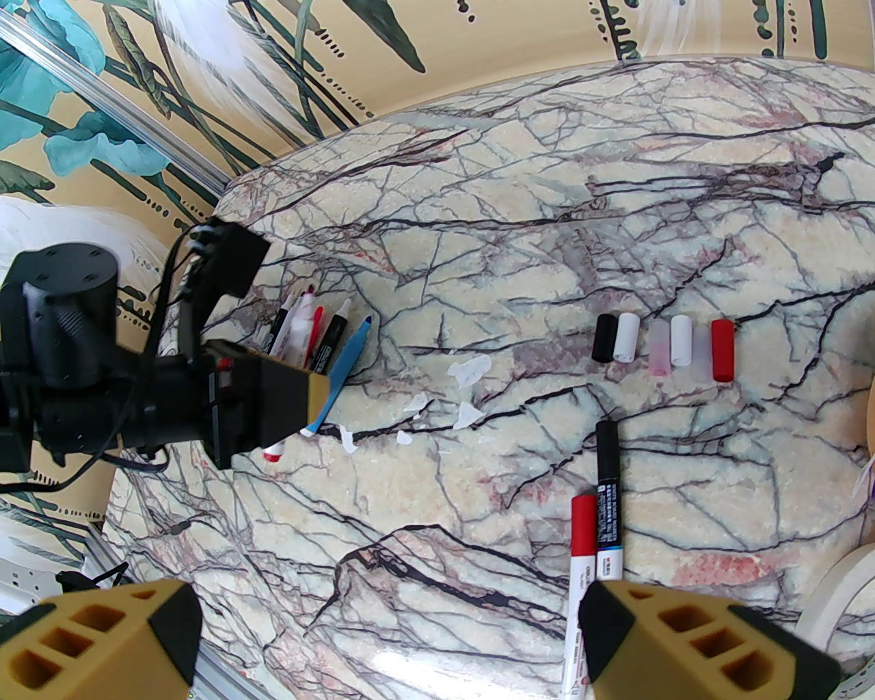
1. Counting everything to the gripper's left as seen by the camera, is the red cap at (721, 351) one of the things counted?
no
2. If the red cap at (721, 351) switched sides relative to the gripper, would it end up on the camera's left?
yes
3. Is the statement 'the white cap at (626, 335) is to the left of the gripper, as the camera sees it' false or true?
false
